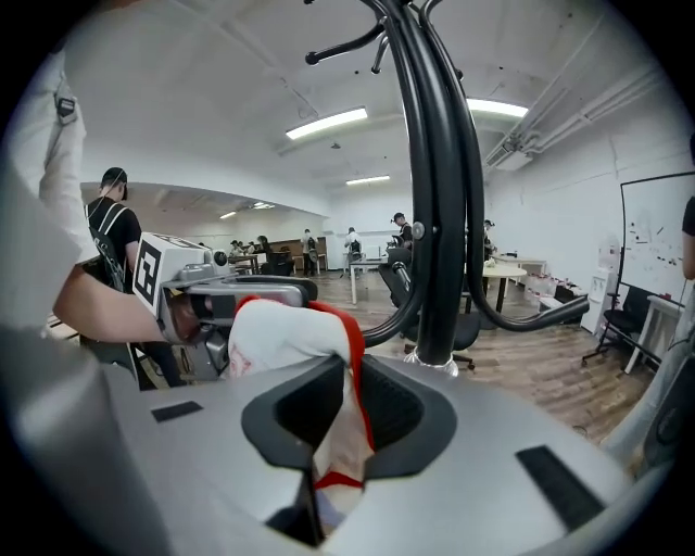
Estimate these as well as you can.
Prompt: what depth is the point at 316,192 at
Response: approx. 4.86 m

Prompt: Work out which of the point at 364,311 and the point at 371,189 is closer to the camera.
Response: the point at 364,311

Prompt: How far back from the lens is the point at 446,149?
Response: approx. 0.09 m

